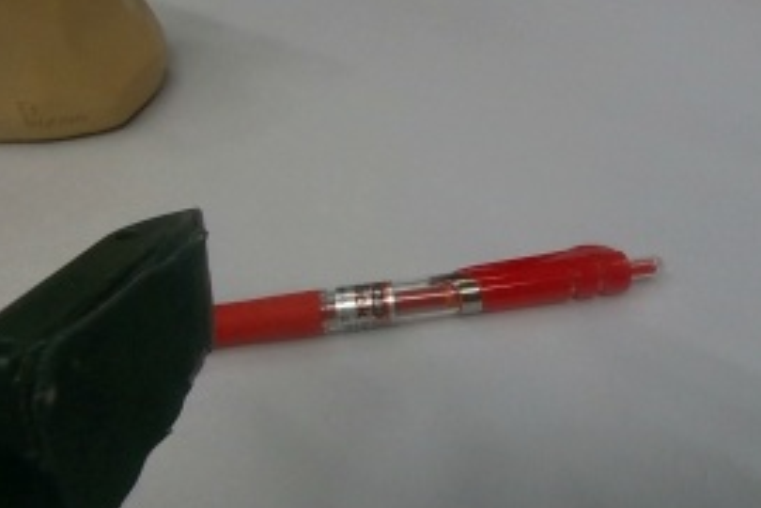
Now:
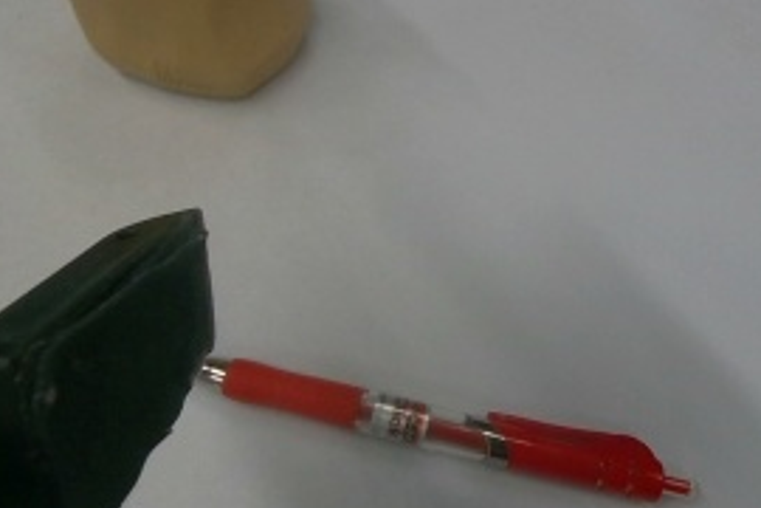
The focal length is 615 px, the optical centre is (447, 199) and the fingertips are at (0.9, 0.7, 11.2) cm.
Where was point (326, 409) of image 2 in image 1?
[289, 323]
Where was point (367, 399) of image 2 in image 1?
[326, 297]
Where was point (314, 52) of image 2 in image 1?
[180, 80]
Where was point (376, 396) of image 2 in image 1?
[334, 290]
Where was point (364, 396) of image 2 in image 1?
[323, 296]
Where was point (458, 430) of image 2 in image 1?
[425, 297]
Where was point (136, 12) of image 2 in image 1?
out of view
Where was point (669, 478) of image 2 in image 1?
[633, 261]
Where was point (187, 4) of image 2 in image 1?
[38, 25]
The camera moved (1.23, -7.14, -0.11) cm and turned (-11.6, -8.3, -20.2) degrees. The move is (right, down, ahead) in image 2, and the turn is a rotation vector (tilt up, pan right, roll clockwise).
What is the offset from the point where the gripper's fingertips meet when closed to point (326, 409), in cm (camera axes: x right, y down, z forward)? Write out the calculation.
In image 1: (289, 323)
Lens distortion: small
Corrected for the turn = (289, 323) rotated by (11.6, 8.3, 20.2) degrees = (371, 153)
Disparity in y = 153 - 409 = -256 px
Pixels from centre = 153 - 199 = -46 px
Depth = (focal length · move down - pixels from centre · move ahead) / disparity = (615 · (-7.14) - (-46) · (-0.11)) / (-256) = (-4391.1 - 5.06) / (-256) = -4396.16 / (-256) = 17.2 cm
Right of the camera = (x - centre x) · depth / focal length = (326 - 447) · 17.2 / 615 = -3.4 cm
Down from the camera = (y - centre y) · depth / focal length = (409 - 199) · 17.2 / 615 = 5.9 cm
Offset = (right, down, depth) - fingertips = (-3.4, 5.9, 17.2) - (0.9, 0.7, 11.2) = (-4.3, 5.2, 6.0) cm
Between the fingers? no
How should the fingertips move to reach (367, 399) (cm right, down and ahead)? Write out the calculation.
In image 1: (326, 297)
Lens distortion: small
Corrected for the turn = (326, 297) rotated by (11.6, 8.3, 20.2) degrees = (411, 142)
Disparity in y = 142 - 399 = -257 px
Pixels from centre = 142 - 199 = -57 px
Depth = (focal length · move down - pixels from centre · move ahead) / disparity = (615 · (-7.14) - (-57) · (-0.11)) / (-257) = (-4391.1 - 6.27) / (-257) = -4397.37 / (-257) = 17.1 cm
Right of the camera = (x - centre x) · depth / focal length = (367 - 447) · 17.1 / 615 = -2.2 cm
Down from the camera = (y - centre y) · depth / focal length = (399 - 199) · 17.1 / 615 = 5.6 cm
Offset = (right, down, depth) - fingertips = (-2.2, 5.6, 17.1) - (0.9, 0.7, 11.2) = (-3.1, 4.9, 5.9) cm
Between the fingers? no
